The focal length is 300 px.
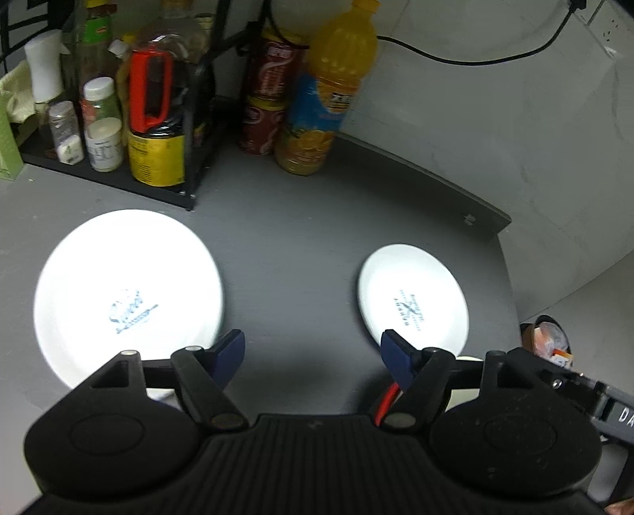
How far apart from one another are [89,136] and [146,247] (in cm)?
18.1

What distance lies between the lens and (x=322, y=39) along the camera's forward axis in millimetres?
268

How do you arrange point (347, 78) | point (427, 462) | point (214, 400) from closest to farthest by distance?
point (427, 462) → point (214, 400) → point (347, 78)

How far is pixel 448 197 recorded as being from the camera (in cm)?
50.6

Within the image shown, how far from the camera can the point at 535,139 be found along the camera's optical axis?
373 millimetres

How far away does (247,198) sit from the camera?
0.382 metres

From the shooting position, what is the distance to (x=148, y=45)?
18.8cm

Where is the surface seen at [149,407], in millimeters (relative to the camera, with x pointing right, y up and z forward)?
(-39, -34, 58)

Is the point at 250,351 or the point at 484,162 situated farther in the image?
the point at 484,162

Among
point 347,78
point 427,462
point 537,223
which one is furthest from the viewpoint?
point 537,223

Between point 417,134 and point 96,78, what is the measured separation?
480 mm

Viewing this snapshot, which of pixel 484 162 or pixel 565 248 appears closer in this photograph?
pixel 484 162

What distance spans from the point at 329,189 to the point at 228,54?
0.259 m

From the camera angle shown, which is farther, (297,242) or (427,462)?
(297,242)

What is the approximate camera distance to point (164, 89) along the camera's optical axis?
0.765 ft

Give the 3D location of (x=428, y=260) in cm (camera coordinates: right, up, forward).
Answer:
(16.1, 0.6, 39.2)

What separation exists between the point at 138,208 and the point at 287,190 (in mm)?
207

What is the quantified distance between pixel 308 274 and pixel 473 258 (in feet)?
1.044

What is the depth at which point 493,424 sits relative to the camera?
51 mm

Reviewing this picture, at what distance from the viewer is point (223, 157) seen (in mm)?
408

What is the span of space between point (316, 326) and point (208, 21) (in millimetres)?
345

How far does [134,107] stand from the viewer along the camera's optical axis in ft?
0.752

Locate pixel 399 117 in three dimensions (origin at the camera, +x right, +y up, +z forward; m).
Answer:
(0.135, 0.230, 0.412)
